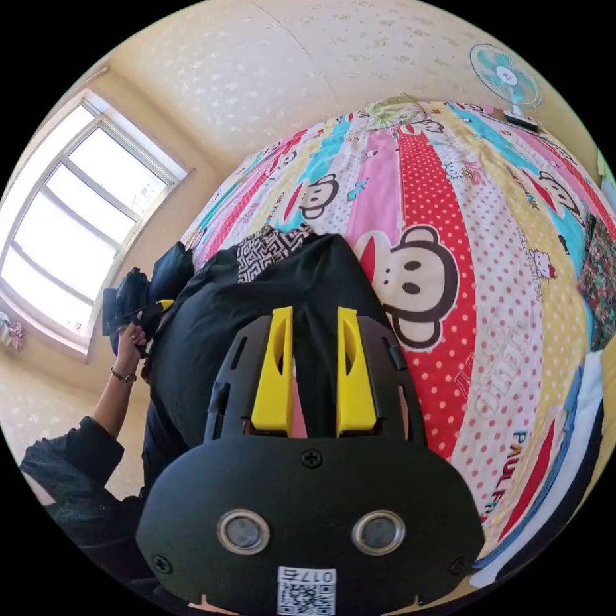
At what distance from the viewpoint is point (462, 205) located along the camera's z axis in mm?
212

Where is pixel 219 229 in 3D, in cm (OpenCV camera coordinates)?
(-33.6, -29.7, 62.7)

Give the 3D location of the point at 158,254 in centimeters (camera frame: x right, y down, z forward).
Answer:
(-111.8, -40.5, 110.0)

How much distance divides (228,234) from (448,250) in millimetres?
598

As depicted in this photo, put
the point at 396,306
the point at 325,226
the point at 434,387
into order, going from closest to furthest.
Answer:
the point at 434,387
the point at 396,306
the point at 325,226

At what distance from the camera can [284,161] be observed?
0.681 metres

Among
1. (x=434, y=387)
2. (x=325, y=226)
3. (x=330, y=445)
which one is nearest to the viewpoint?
(x=330, y=445)

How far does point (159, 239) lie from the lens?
3.587 ft

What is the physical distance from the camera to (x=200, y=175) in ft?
3.974

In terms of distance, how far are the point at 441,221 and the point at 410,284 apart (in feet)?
0.419

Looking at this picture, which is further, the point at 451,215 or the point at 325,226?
the point at 325,226

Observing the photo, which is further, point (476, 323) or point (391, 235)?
point (391, 235)

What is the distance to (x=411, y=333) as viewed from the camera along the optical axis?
0.192 meters

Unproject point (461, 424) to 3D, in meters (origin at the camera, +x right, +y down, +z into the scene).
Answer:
(0.153, 0.113, 0.122)

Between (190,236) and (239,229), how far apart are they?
498mm

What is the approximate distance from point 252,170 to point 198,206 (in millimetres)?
732

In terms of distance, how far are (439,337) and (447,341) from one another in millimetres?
11

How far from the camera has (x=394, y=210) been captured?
0.277 m

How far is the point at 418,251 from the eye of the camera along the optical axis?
0.227 m

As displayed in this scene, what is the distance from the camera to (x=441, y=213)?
0.752 ft

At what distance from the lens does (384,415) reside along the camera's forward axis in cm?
5.8

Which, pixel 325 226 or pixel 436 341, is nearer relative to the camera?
pixel 436 341

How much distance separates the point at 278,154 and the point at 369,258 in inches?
37.34
